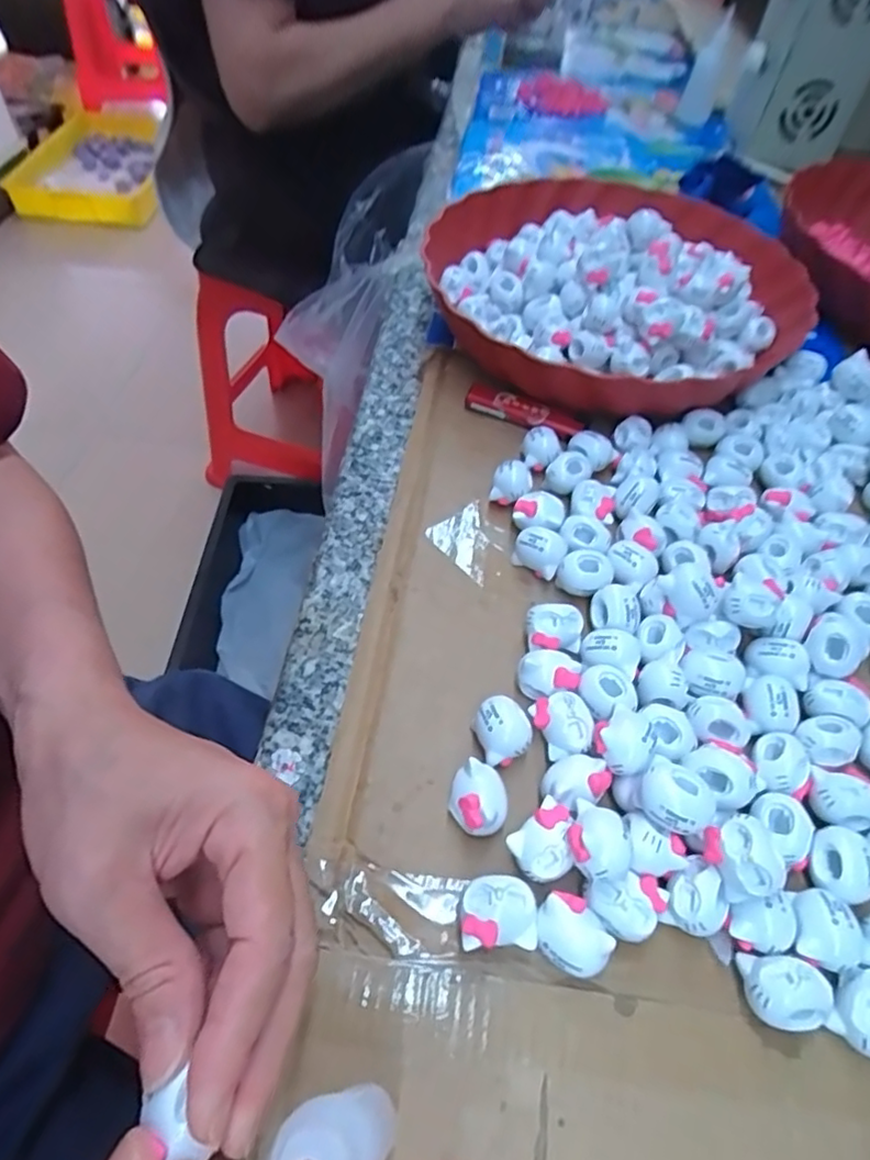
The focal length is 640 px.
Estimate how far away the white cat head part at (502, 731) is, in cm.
26.1
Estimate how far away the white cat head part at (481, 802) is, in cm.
24.5
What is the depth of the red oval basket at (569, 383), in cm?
42.0
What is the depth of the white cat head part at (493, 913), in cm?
22.3
